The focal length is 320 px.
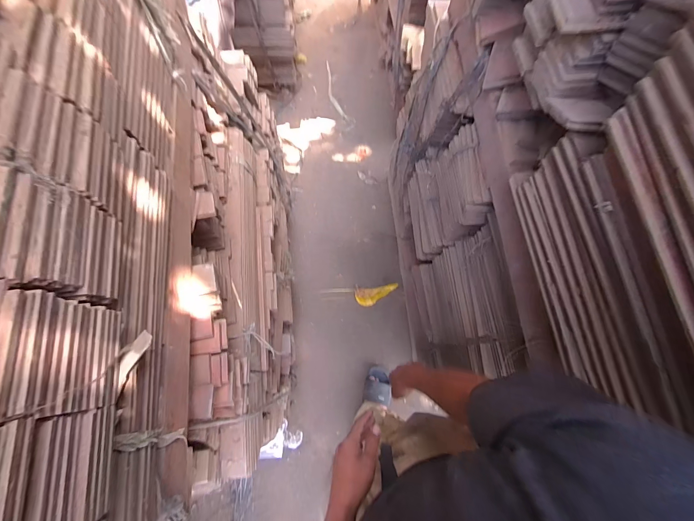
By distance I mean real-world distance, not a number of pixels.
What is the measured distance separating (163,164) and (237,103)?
463 mm

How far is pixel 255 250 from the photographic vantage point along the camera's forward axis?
0.857m

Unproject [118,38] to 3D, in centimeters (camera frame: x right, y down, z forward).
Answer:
(-31.1, -30.2, 43.5)

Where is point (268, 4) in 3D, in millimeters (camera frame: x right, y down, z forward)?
(-341, -1111, 1390)

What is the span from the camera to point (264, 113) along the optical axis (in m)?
1.065

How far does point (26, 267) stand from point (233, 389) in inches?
16.99

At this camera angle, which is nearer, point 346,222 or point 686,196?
point 686,196

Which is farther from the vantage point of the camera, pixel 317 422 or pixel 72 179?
pixel 317 422

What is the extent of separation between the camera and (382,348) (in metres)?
1.430

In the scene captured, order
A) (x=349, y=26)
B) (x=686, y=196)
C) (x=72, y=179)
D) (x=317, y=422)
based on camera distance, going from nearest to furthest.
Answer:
(x=686, y=196)
(x=72, y=179)
(x=317, y=422)
(x=349, y=26)

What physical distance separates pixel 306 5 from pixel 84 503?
264.5 centimetres

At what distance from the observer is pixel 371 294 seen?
147.7 centimetres

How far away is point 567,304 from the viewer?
1.424 feet

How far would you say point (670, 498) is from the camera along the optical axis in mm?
160

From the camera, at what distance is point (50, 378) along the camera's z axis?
0.258m

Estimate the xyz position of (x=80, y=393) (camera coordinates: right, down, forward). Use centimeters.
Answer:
(-23.4, 11.7, 28.1)

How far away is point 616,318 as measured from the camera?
352 millimetres

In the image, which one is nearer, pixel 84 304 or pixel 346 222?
pixel 84 304

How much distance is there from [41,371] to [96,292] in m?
0.088

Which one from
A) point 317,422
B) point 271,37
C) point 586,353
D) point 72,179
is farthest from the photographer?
point 271,37

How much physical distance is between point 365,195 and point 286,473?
1.278 m

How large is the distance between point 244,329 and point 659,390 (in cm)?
66.6

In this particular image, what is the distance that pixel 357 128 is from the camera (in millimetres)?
1771
